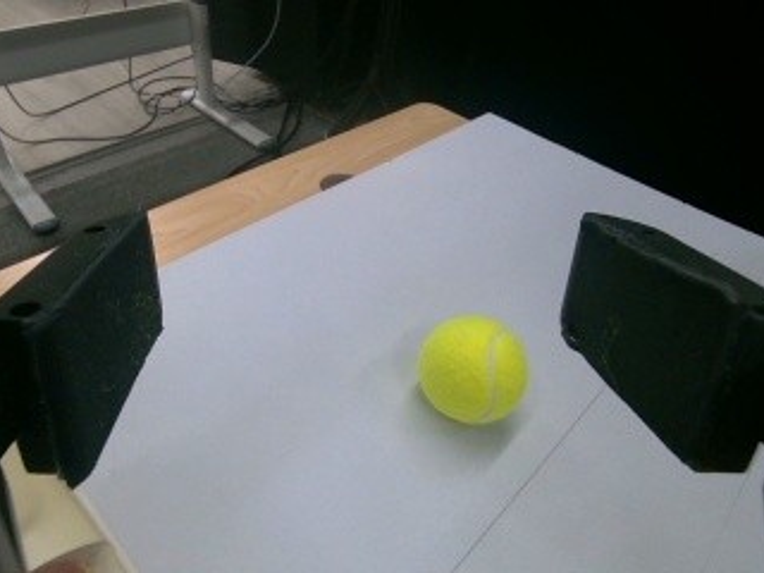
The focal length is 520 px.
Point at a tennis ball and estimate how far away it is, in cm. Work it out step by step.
Location: (471, 361)
Opposite edges: (419, 370), (526, 370)
Size in the image = 526 - 419 = 107 px
True size ≈ 6.2 cm
Depth = focal length * true size / size in the image = 520 * 6.2 / 107 = 30.1 cm
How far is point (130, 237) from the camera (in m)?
0.09
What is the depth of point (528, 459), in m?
0.32
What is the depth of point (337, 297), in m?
0.41
